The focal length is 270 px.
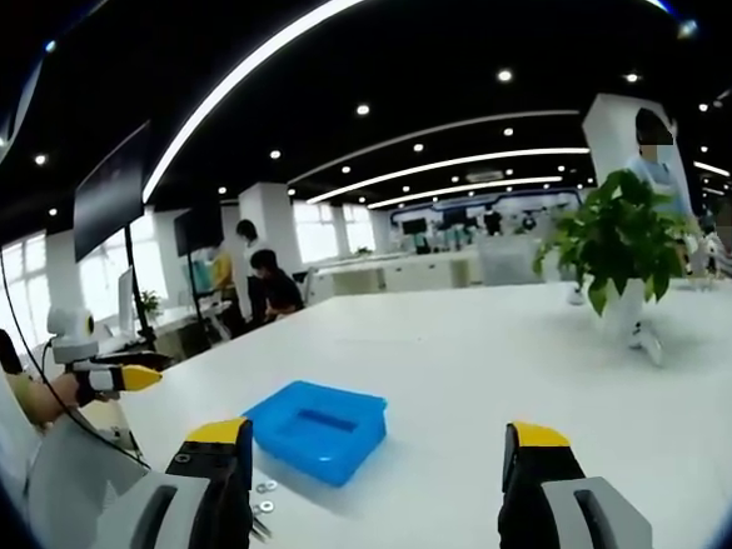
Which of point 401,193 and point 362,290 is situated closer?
point 362,290

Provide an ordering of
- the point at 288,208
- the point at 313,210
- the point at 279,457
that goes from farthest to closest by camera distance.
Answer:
the point at 313,210, the point at 288,208, the point at 279,457

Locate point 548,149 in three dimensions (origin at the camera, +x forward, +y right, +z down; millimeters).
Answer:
(3471, 3175, -2320)

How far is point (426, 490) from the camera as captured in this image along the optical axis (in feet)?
0.628

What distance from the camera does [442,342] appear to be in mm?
581

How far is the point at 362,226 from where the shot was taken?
5529 millimetres

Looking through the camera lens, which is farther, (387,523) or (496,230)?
(496,230)

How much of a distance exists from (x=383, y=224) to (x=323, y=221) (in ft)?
4.177

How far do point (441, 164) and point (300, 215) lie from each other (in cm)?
291.7

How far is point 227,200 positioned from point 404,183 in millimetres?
3627

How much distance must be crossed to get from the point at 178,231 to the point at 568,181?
20.353 feet

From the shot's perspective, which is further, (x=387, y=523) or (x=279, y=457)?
(x=279, y=457)

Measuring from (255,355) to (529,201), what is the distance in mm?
5449

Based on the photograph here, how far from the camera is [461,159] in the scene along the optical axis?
4.407 meters

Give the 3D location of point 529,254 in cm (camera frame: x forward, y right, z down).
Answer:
(154.7, 110.9, -15.8)

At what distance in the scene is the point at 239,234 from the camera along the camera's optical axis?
2448 mm

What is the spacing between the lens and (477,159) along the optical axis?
4.342m

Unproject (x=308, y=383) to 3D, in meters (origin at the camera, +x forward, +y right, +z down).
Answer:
(0.366, -0.088, 0.162)

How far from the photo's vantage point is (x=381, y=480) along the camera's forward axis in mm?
217

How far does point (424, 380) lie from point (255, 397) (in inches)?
12.78

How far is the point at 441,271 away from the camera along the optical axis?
273.8 centimetres

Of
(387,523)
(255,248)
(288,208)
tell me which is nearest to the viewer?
(387,523)

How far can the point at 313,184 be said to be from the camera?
205.37 inches
